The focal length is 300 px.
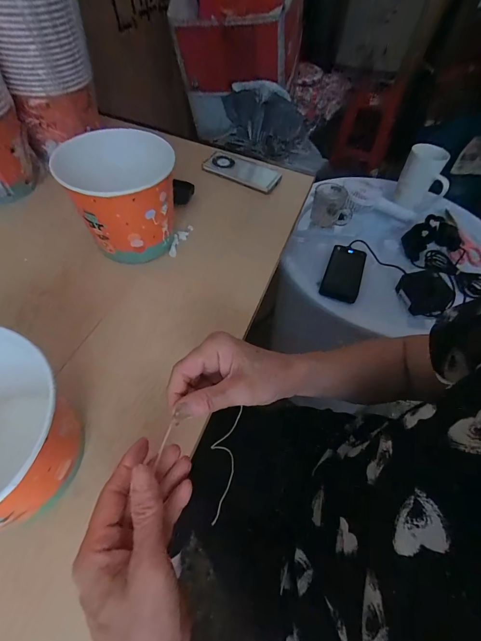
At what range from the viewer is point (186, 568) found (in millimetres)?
384

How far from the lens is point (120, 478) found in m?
0.25

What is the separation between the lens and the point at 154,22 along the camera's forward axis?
3.131 feet

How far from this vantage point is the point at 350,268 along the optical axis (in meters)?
0.65

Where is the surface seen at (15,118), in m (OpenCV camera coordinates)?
(-0.359, -0.322, 0.484)

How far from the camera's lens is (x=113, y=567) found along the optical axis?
0.20 meters

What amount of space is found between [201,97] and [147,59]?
0.21 m

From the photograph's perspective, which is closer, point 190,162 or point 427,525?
point 427,525

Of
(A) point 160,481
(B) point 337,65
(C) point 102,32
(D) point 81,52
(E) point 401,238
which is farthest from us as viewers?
(B) point 337,65

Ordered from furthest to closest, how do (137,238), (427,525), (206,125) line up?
1. (206,125)
2. (137,238)
3. (427,525)

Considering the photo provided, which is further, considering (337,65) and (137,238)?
(337,65)

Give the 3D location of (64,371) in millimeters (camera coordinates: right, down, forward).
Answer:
(-223, 65, 385)

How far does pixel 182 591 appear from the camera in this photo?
1.219 ft

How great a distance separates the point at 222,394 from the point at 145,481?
8.7 centimetres

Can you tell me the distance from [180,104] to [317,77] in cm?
73.8

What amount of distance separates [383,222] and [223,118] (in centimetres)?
76.5

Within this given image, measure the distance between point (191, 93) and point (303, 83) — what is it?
0.62 m

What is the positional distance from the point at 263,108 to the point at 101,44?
1.907 ft

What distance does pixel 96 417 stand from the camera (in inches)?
14.36

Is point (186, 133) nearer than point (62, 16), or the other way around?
point (62, 16)

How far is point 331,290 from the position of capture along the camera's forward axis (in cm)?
62.7

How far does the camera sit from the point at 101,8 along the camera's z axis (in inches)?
35.38

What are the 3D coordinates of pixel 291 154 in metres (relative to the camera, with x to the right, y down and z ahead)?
(0.198, -0.645, 1.182)
